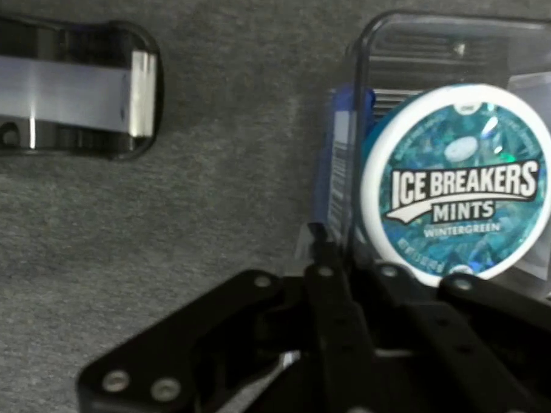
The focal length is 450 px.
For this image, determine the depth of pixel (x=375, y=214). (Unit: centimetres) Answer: 15.6
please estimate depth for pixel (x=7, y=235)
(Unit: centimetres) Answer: 20.8
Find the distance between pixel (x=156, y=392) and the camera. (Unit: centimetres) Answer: 8.4
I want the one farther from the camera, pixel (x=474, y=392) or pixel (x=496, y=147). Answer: pixel (x=496, y=147)
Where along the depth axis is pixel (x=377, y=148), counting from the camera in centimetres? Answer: 15.3
